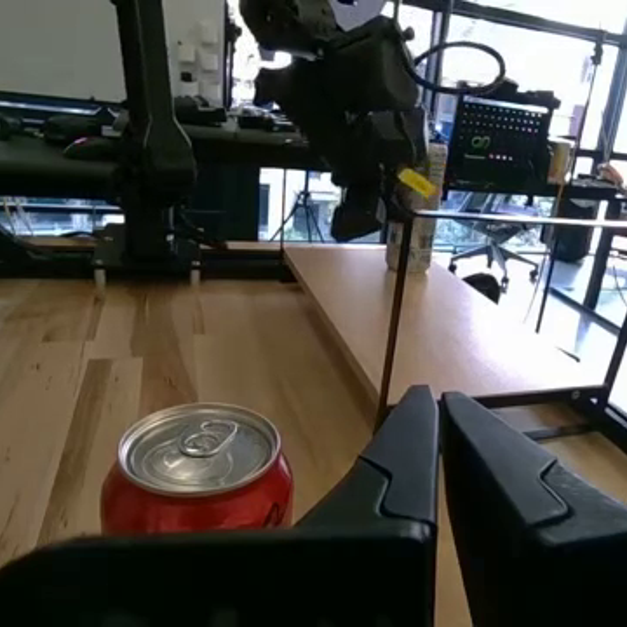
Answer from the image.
**left/right distance from the fingertips to the Coca-Cola can**
left: 0.075 m

**Along the approach vector, what's the offset from the TCP to the Coca-Cola can?**
around 0.058 m

**State the up/down offset of the Coca-Cola can from the gripper's pointing line in the end effector's frame.**
down: 0.056 m

